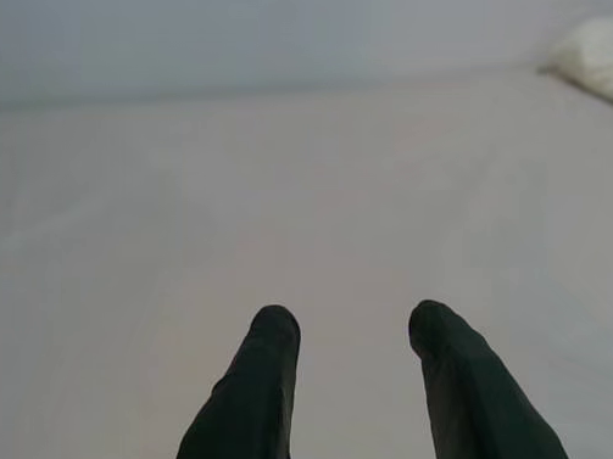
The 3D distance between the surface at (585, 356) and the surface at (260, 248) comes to 31.7 centimeters.
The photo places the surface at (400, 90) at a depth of 86.0 centimeters.
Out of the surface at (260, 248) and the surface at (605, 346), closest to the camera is the surface at (605, 346).
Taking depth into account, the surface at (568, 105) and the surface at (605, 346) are 53.2 centimeters apart.
